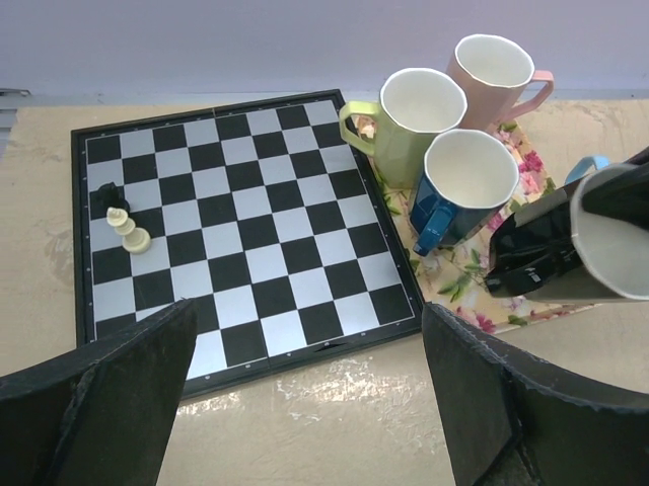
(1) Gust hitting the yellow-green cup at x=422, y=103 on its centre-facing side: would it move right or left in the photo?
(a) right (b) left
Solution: (a) right
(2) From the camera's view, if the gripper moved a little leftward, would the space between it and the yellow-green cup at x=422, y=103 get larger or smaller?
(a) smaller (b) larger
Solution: (b) larger
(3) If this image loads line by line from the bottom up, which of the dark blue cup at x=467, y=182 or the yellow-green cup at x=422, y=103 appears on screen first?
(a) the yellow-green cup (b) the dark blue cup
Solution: (b) the dark blue cup
